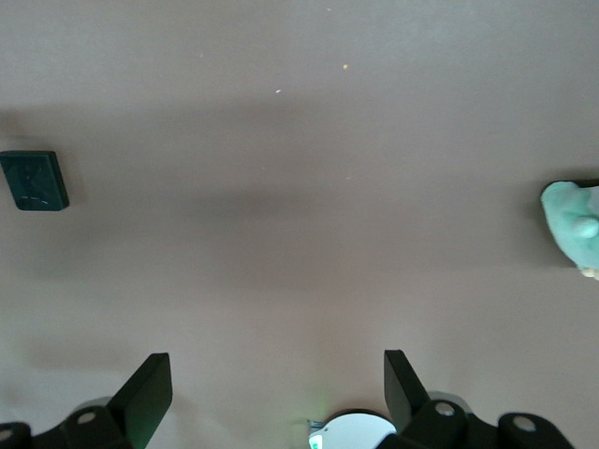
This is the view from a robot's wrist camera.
Along where the gripper points, the separation between its tips and the green plush toy at (571, 206) is 24.0 centimetres.
From the hand's current position, the green plush toy at (571, 206) is to the right.
According to the wrist camera, the green plush toy at (571, 206) sits relative to the claw's center line at 5.4 centimetres up.
